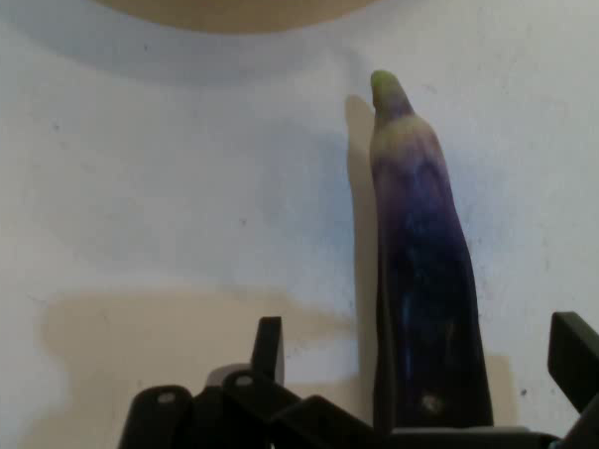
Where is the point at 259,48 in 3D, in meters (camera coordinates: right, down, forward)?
(-0.016, -0.072, 0.246)

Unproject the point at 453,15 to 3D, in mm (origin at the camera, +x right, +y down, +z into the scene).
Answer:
(64, -87, 250)

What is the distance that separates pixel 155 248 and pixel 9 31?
0.343 ft

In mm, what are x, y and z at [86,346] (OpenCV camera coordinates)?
(-82, 47, 233)

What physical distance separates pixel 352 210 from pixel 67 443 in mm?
142

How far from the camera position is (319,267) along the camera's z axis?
23.9 cm

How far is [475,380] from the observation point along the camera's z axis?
19.6cm

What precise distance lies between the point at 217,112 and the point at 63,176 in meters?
0.065

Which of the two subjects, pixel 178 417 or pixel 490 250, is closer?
pixel 178 417

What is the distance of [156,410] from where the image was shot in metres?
0.115

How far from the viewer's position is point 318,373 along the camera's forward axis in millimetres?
236

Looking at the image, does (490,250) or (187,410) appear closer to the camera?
(187,410)

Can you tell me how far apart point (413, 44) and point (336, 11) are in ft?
0.112

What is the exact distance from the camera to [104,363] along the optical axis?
233 millimetres

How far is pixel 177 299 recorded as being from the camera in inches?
9.30

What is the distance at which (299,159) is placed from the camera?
24.3cm

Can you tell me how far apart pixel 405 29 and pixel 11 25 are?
6.24 inches

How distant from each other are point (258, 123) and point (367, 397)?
0.118m

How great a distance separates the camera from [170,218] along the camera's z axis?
0.239 metres

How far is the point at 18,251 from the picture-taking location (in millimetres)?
235

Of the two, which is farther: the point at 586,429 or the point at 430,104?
the point at 430,104
